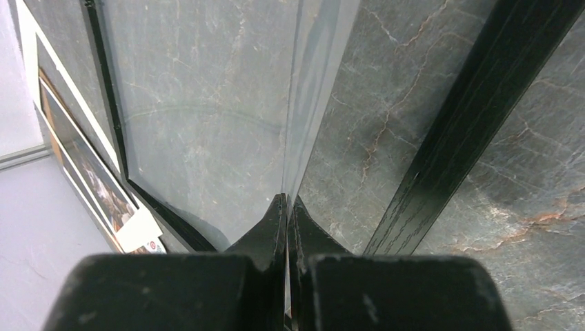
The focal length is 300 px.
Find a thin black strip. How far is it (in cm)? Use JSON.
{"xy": [527, 27], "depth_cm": 9.5}
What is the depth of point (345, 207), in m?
0.177
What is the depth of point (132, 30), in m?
0.256
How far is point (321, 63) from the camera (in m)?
0.149
